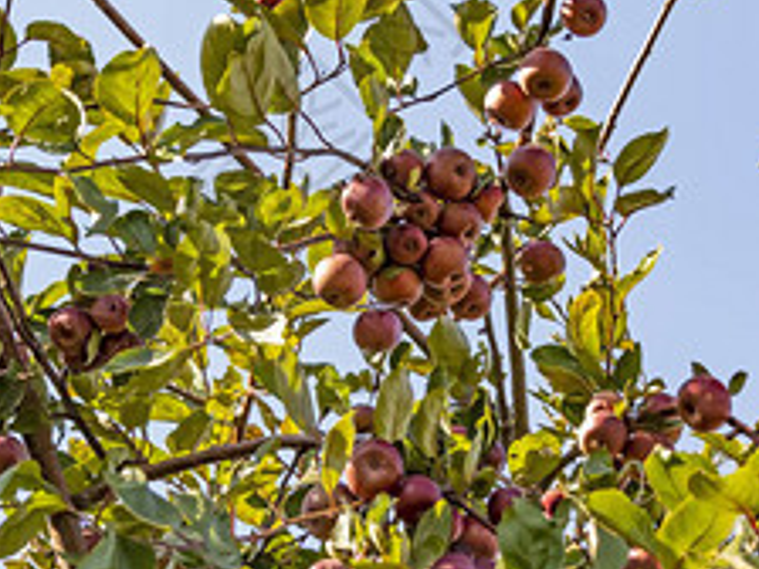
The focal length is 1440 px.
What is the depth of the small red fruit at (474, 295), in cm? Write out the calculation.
Edges: (472, 275), (472, 321)
Actual span: about 8.6 cm
Span in pixels = 321 - 275 = 46 px
Distance from the camera = focal length * actual span / span in pixels = 1440 * 8.6 / 46 = 269.2 cm
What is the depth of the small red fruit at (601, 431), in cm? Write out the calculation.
Edges: (581, 434), (627, 434)
Actual span: about 8.9 cm
Span in pixels = 627 - 581 = 46 px
Distance from the camera = focal length * actual span / span in pixels = 1440 * 8.9 / 46 = 278.6 cm
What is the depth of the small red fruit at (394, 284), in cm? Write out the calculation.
Edges: (372, 287), (423, 287)
Actual span: about 8.6 cm
Span in pixels = 423 - 372 = 51 px
Distance from the camera = focal length * actual span / span in pixels = 1440 * 8.6 / 51 = 242.8 cm
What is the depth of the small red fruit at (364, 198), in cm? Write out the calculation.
Edges: (369, 173), (369, 230)
Actual span: about 9.0 cm
Span in pixels = 230 - 173 = 57 px
Distance from the camera = focal length * actual span / span in pixels = 1440 * 9.0 / 57 = 227.4 cm
